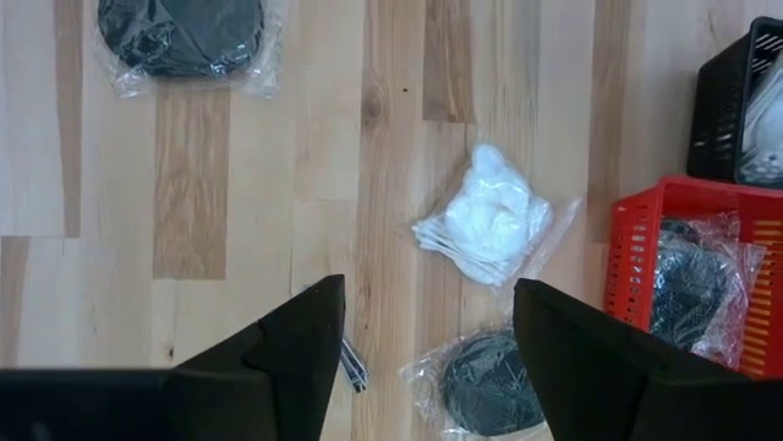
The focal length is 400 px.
[request] Aligning with the black bin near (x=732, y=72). Lateral correction? Vertical correction?
A: left: 0.225m and up: 0.057m B: right: 0.225m and up: 0.057m C: left: 0.225m and down: 0.057m D: right: 0.225m and down: 0.057m
[reply] B
[request] tcp to the black bin along the approach axis, how far
A: 0.199m B: 0.350m
[reply] A
